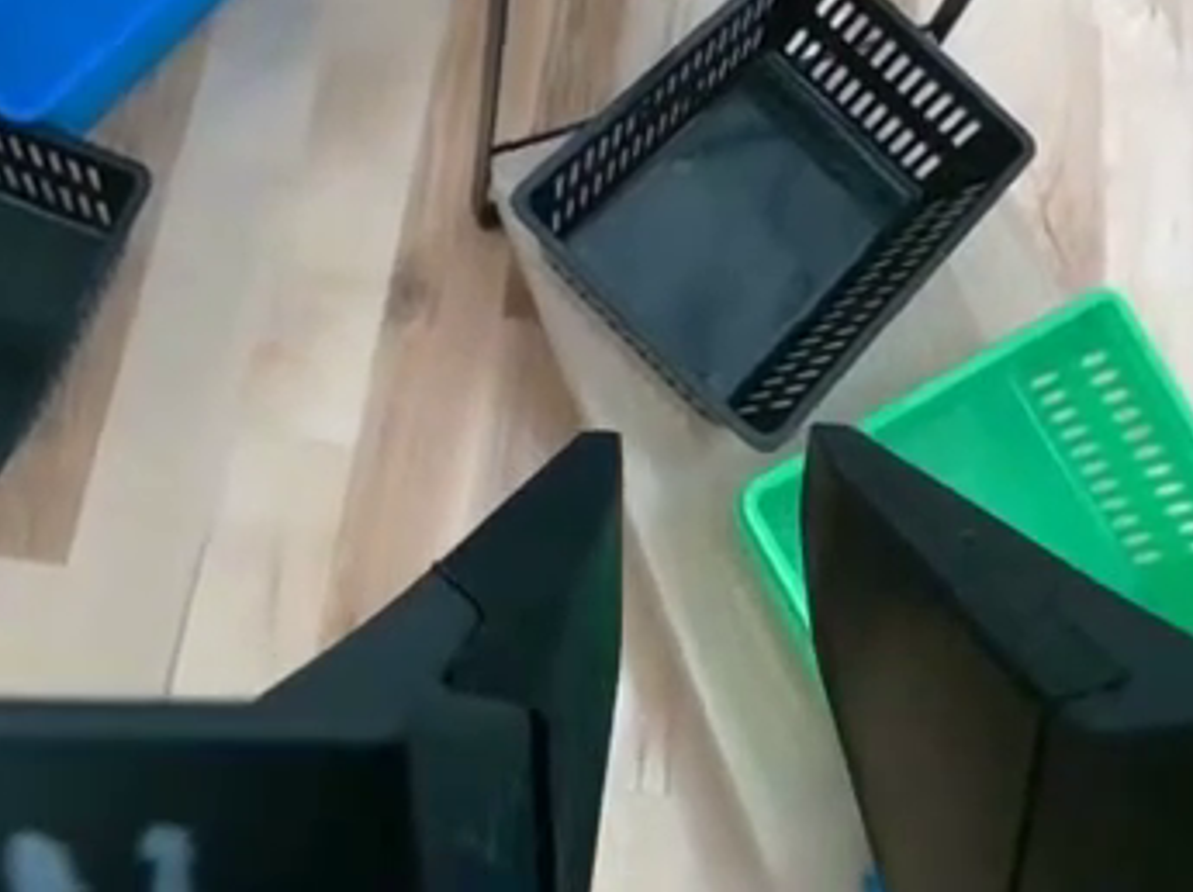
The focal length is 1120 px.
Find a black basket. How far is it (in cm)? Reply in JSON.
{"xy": [769, 191], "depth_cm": 44.9}
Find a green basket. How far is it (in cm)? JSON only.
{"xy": [1052, 430], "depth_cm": 42.2}
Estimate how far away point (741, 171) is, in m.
0.45
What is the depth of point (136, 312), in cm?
41.2
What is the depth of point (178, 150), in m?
0.44
